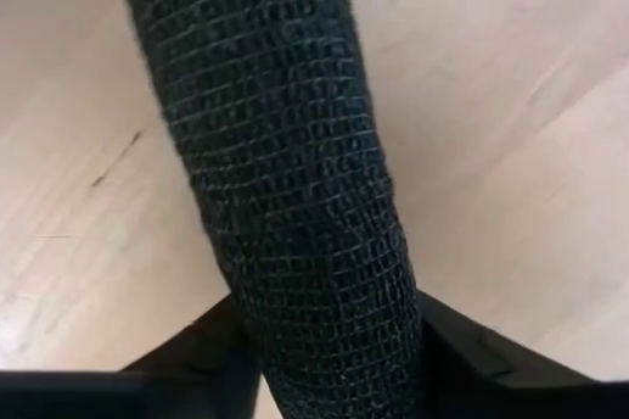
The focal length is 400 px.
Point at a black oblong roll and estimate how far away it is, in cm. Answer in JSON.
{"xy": [282, 183], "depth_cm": 6.6}
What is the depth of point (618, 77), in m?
0.098
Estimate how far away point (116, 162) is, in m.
0.109
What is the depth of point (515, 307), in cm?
11.3
